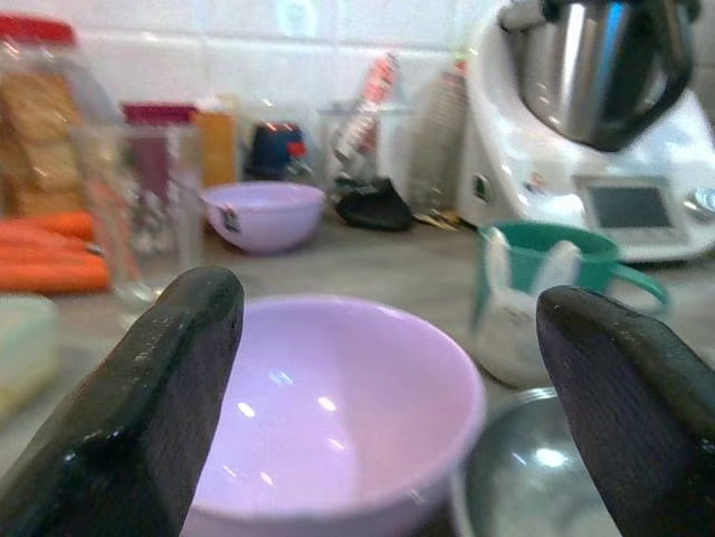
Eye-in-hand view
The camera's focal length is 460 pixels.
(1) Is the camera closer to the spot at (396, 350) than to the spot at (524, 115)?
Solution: yep
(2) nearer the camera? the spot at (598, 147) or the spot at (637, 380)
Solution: the spot at (637, 380)
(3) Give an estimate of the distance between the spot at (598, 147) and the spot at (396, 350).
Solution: 42.8 cm
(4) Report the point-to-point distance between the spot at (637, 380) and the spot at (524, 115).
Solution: 53.1 cm
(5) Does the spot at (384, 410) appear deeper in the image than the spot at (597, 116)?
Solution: nope
